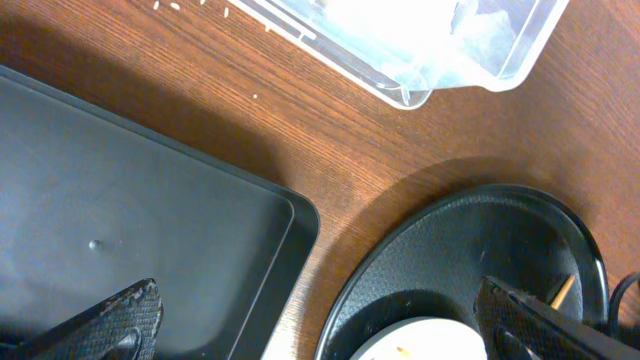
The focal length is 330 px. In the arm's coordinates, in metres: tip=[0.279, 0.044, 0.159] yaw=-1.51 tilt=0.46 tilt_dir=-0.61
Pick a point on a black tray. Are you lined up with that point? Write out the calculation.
Black tray: at (501, 231)
Going straight down, the gripper lands at: (257, 201)
Gap right in the image ≈ 0.249 m
Gap up in the image ≈ -0.041 m
Image right, in the arm's axes = (cos(yaw), sin(yaw)) = (cos(-1.51), sin(-1.51)) = (0.061, -0.998)
Image up, in the arm's axes = (-sin(yaw), cos(yaw)) = (0.998, 0.061)
Move = gap right × image right + gap up × image up = 0.249 × (0.061, -0.998) + (-0.041) × (0.998, 0.061) = (-0.026, -0.251) m
New position = tip + move = (0.279, 0.044) + (-0.026, -0.251) = (0.253, -0.207) m
Distance to move = √((-0.026)² + (-0.251)²) = 0.252 m
Lined up (within 0.02 m)? 0.252 ≥ 0.02, so no
